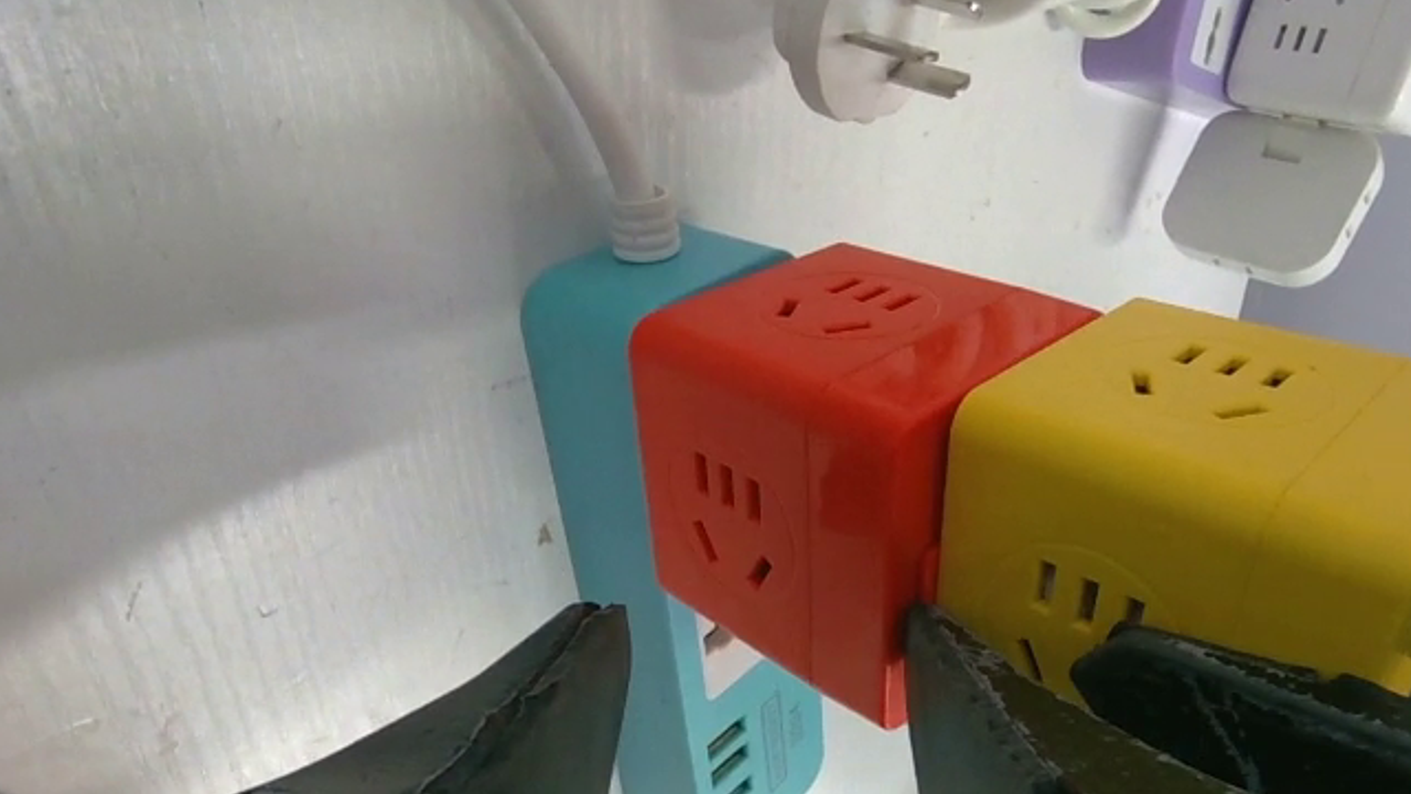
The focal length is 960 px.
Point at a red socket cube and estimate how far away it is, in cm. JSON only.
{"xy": [814, 466], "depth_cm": 14.2}
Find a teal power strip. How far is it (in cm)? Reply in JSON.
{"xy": [594, 389], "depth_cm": 17.6}
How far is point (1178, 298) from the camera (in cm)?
44.4
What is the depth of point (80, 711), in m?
0.14
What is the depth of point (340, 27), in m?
0.14
